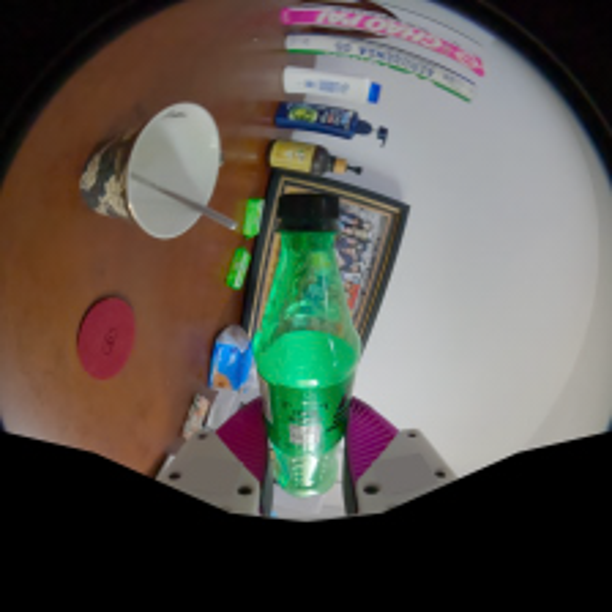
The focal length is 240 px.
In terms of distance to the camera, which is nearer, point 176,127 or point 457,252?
point 176,127

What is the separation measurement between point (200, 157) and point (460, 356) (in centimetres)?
88.0

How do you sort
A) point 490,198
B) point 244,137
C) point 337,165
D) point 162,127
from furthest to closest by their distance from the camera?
point 490,198 > point 337,165 > point 244,137 > point 162,127

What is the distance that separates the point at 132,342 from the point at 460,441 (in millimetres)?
1282

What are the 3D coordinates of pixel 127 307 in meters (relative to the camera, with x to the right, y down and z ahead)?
(-0.196, 0.002, 0.206)

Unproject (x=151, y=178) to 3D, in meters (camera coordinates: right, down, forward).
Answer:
(-0.125, -0.102, 0.141)

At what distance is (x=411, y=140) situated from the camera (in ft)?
1.665

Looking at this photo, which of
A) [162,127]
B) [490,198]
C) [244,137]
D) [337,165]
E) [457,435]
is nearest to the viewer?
[162,127]

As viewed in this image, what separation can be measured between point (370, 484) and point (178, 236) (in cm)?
32.1

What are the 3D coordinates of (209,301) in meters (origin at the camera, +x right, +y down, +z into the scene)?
(-0.182, -0.006, 0.421)

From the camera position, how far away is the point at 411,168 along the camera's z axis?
53.9 centimetres

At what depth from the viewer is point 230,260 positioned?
0.470 m

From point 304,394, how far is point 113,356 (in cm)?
23.2

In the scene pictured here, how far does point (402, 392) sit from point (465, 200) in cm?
67.2

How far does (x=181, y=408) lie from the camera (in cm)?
38.6

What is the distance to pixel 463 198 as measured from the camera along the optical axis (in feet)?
1.766

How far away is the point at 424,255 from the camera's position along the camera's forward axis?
616mm

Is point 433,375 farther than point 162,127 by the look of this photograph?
Yes

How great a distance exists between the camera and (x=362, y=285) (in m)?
0.628

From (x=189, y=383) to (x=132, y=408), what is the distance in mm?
178

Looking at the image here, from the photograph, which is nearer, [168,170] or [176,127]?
[176,127]

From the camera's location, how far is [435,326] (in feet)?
2.219

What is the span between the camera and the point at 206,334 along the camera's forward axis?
44.3 centimetres
